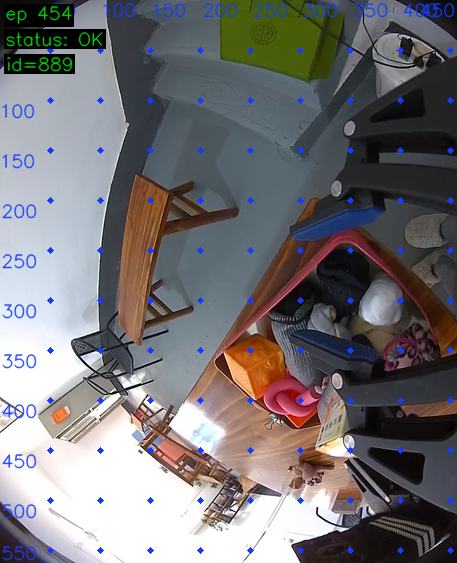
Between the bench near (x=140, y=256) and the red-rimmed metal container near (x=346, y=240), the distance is 87.4 cm.
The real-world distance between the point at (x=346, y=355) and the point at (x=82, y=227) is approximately 154.5 cm.
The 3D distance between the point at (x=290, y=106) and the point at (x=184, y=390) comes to 246.5 cm.
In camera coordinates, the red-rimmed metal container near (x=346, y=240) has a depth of 14.8 cm.
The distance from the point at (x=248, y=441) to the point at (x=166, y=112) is 163.8 cm.
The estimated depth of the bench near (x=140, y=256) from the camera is 85.4 cm.
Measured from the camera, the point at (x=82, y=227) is 110.8 cm away.
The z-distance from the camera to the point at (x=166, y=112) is 95.9 cm.
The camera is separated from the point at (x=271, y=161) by 86.5 cm.
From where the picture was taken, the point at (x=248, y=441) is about 47.9 cm away.
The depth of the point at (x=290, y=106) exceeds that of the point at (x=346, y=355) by 49.4 cm.
